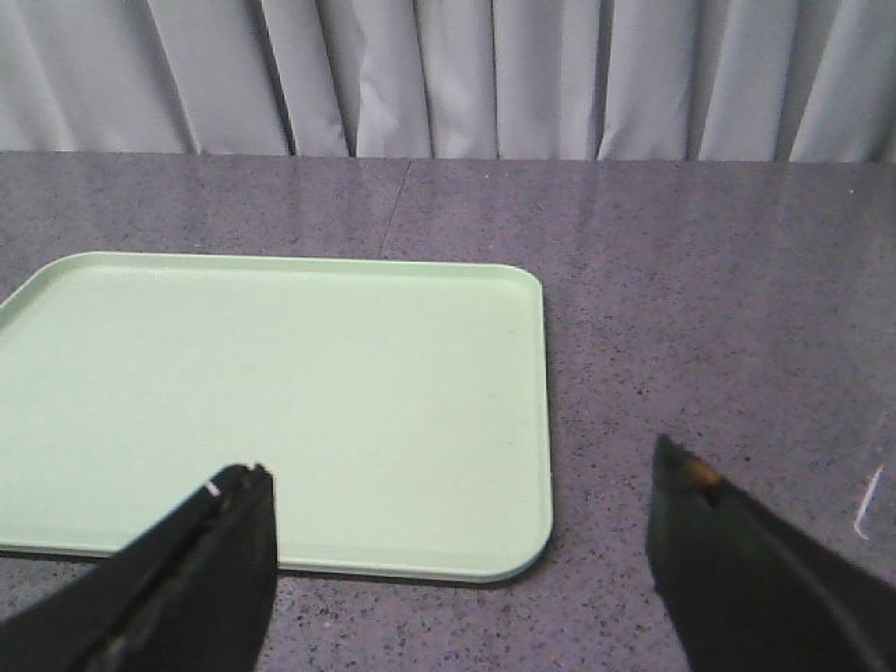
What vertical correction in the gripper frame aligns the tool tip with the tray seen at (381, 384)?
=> Go 4.5 inches down.
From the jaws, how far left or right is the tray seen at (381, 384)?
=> Something like 1.7 inches left.
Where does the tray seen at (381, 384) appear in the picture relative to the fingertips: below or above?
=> The tray seen at (381, 384) appears above the fingertips in the picture.
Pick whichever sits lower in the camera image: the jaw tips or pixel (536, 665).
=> Pixel (536, 665) is lower in the camera image.
